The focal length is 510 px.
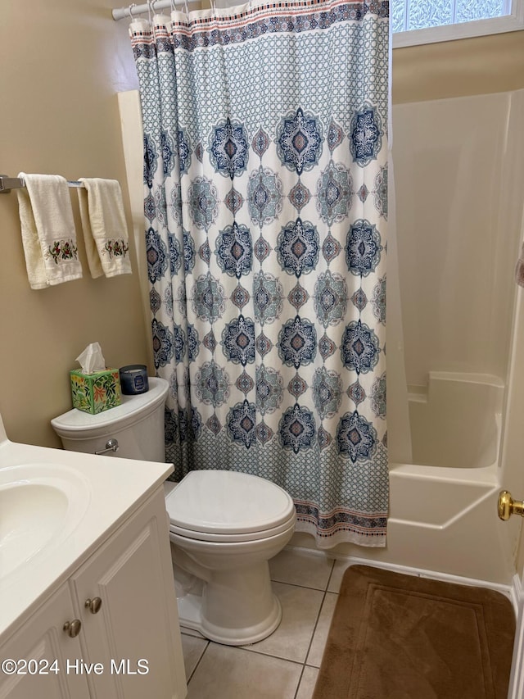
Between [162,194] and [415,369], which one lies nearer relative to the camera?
[162,194]

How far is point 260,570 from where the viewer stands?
170 centimetres

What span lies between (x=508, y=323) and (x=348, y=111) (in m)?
1.31

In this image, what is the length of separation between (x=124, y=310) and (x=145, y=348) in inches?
8.7

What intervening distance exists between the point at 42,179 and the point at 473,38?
1.98 m

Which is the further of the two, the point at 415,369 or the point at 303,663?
the point at 415,369

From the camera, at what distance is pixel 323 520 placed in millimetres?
1938

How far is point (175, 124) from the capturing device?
1.81 m

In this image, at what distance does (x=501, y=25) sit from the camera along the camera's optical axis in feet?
7.20

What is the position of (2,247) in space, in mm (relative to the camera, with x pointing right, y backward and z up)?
(-720, -1399, 281)

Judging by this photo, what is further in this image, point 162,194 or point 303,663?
point 162,194

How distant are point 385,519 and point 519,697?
1.07 metres

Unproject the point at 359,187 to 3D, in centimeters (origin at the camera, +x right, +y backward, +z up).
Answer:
(32, -165, 53)

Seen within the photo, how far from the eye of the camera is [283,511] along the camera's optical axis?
5.29ft

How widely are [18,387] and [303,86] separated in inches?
50.9

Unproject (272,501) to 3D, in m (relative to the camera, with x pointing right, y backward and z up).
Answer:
(0.03, -1.67, -0.50)

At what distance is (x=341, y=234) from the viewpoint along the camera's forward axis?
1.68m

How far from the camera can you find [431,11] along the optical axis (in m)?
2.31

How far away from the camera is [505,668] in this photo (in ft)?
5.02

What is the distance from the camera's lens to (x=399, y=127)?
237 cm

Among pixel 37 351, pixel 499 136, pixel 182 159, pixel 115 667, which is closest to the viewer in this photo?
pixel 115 667

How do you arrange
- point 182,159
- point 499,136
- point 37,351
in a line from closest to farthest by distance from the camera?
point 37,351 → point 182,159 → point 499,136

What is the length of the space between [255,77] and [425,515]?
1656mm
